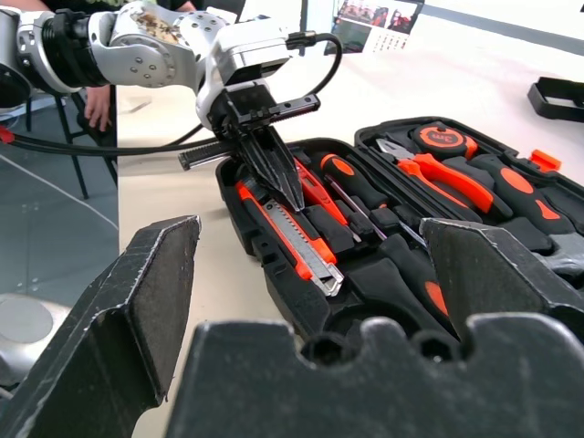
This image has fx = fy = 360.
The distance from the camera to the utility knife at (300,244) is 10.0 in.
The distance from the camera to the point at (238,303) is 9.5 in.
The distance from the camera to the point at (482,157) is 13.9 in.
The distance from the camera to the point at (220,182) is 11.9 in.
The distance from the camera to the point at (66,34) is 11.1 in.
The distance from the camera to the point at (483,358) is 1.8 in.
